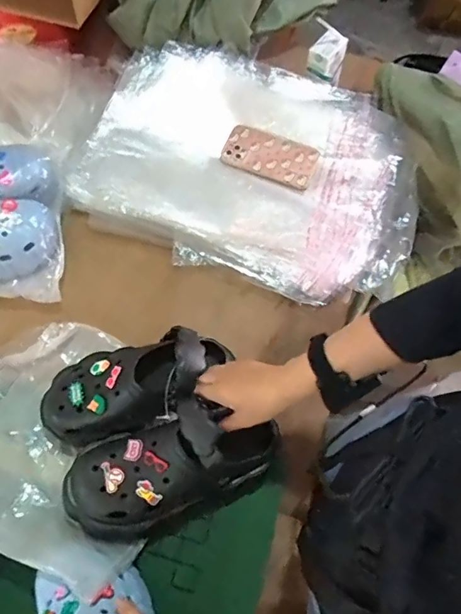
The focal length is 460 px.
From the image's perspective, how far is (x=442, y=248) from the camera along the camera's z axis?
943 millimetres

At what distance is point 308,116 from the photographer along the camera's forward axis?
77.2cm

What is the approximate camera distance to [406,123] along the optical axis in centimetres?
81.5

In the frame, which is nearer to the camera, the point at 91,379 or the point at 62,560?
the point at 62,560

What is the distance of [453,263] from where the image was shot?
36.43 inches

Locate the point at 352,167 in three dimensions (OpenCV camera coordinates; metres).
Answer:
(0.203, -0.233, 0.771)

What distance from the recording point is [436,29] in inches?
68.21

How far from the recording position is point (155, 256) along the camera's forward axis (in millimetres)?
761

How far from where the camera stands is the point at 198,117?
802 millimetres

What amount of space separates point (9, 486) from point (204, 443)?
10.70 inches

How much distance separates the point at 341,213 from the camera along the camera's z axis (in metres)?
0.750

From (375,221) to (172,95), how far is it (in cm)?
40.9

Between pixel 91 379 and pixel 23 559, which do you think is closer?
pixel 23 559

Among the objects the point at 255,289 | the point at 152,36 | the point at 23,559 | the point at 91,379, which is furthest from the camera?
the point at 152,36

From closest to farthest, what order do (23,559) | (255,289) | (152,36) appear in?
(23,559), (255,289), (152,36)

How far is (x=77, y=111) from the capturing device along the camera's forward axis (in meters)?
0.826

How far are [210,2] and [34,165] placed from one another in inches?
16.29

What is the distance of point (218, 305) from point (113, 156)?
302 millimetres

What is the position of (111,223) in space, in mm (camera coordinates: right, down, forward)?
(-199, -141, 777)

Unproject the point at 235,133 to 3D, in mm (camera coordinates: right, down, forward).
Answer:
(9, -300, 798)

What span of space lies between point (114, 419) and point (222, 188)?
41.0 centimetres

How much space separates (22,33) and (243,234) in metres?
0.572

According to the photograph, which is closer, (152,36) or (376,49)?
(152,36)
